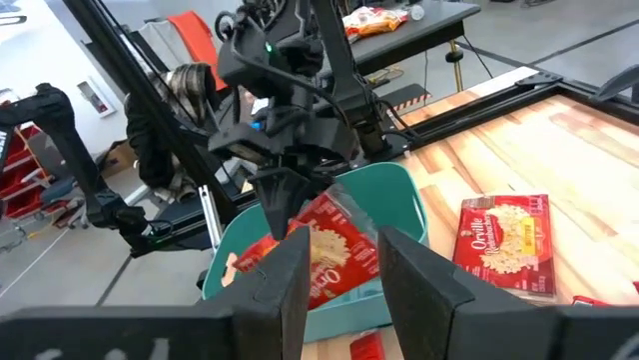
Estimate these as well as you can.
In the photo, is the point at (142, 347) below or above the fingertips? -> below
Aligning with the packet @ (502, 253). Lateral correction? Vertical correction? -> 0.220 metres right, then 0.167 metres down
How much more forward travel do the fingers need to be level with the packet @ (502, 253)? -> 0.247 metres
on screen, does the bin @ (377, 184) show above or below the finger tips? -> above
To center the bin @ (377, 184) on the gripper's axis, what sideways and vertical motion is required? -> 0.077 metres right, then 0.112 metres down
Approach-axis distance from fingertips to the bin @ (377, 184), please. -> 0.342 metres
